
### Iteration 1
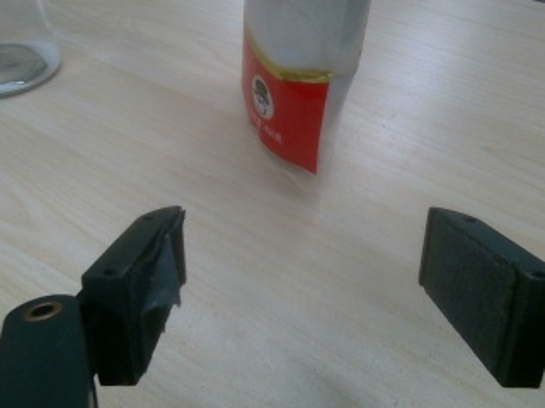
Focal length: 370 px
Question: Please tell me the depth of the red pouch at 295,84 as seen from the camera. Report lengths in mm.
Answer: approximately 164 millimeters


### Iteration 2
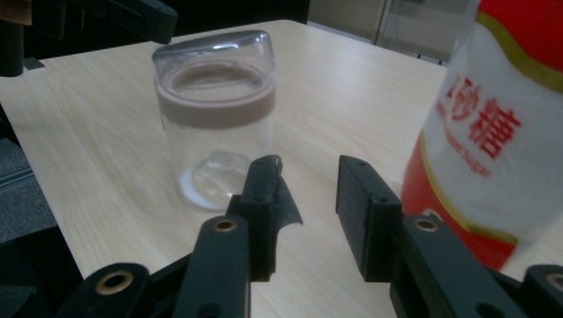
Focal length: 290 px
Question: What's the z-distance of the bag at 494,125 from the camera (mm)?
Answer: approximately 132 millimeters


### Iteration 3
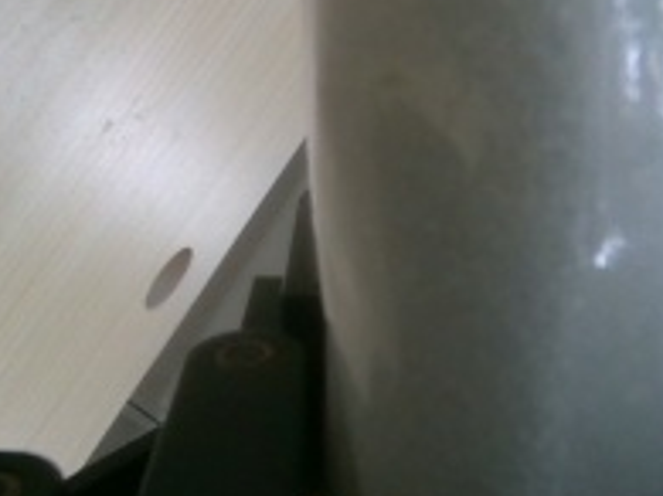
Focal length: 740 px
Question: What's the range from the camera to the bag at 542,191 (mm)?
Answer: approximately 57 millimeters


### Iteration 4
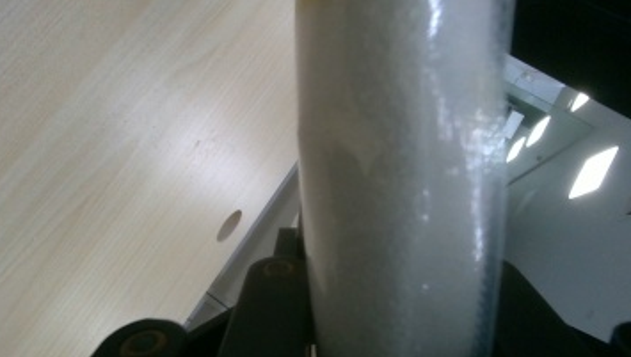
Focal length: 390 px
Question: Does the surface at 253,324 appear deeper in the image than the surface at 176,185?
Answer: nope

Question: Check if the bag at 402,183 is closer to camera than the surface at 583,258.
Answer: yep

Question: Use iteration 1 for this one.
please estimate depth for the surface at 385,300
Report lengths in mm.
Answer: approximately 158 millimeters

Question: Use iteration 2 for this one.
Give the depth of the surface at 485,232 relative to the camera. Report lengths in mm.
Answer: approximately 145 millimeters

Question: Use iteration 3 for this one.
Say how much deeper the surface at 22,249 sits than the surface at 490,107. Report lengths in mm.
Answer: approximately 280 millimeters

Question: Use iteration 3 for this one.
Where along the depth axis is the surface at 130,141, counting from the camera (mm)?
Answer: approximately 375 millimeters

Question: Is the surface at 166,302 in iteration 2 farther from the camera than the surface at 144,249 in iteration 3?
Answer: nope

